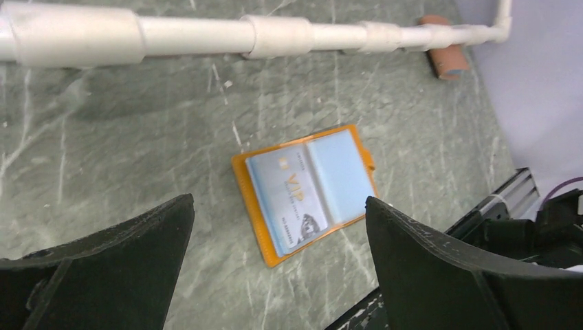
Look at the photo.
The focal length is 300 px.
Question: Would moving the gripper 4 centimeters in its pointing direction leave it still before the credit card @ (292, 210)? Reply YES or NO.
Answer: YES.

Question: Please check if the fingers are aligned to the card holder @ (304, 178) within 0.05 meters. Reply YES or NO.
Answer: NO.

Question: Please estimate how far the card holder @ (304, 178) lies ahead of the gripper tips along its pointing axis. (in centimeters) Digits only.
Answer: 9.8

